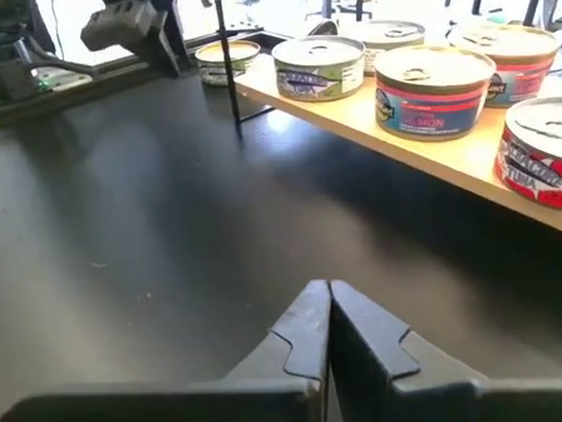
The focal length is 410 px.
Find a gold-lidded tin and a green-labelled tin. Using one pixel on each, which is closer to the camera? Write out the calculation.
Gold-lidded tin: pixel (429, 96), depth: about 27.3 cm
Green-labelled tin: pixel (318, 60), depth: about 34.9 cm
Depths: 27.3 < 34.9
Closer to the camera: gold-lidded tin
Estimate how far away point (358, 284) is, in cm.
25.3
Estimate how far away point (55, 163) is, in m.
0.397
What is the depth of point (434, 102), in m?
0.274
